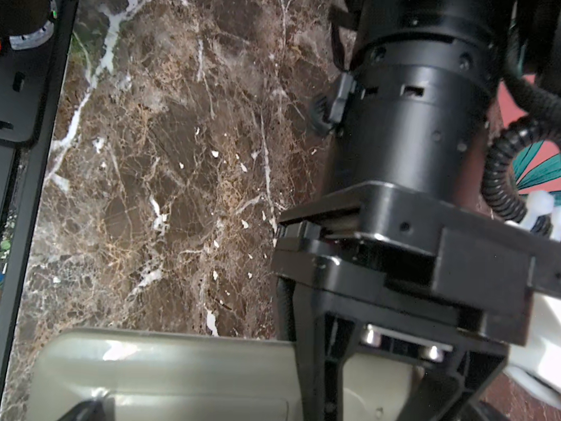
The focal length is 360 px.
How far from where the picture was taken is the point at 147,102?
321 millimetres

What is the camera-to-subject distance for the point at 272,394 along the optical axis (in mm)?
113

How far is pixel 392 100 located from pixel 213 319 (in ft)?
0.775

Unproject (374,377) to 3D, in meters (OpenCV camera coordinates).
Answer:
(0.033, 0.054, 0.123)

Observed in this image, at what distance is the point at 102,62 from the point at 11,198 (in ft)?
0.432

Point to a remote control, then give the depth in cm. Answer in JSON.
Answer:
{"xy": [193, 383], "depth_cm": 10.8}

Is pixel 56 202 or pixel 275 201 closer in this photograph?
pixel 56 202

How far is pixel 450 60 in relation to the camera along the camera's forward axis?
11.6 cm

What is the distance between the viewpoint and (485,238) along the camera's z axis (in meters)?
0.087

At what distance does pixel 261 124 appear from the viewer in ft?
1.253

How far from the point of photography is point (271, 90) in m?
0.402

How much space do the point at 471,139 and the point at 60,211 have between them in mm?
269

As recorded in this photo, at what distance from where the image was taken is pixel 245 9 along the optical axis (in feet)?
1.365

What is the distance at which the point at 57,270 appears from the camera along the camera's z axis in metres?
0.251

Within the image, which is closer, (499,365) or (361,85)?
(499,365)

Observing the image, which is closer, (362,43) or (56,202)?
(362,43)

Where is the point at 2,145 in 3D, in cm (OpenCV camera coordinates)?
(-19.8, -4.3, 25.3)

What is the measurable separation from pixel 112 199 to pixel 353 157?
8.88 inches
